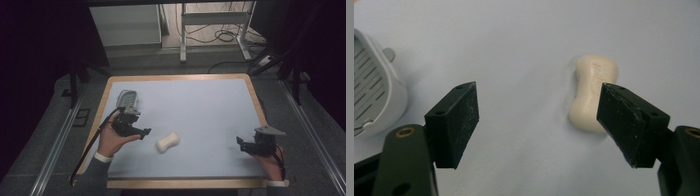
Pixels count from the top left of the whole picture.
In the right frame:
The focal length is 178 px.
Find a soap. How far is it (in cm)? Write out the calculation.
Pixel: (591, 91)
Endpoints: (588, 130), (599, 55)
Size in pixels = √((599 - 588)² + (130 - 55)²) = 76 px
Real size ≈ 8.8 cm
Depth = focal length × real size / size in pixels = 178 × 8.8 / 76 = 20.6 cm
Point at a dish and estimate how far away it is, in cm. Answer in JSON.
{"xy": [372, 88], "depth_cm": 19.6}
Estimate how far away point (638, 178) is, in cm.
19.2
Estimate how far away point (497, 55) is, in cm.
24.5
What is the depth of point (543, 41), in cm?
25.1
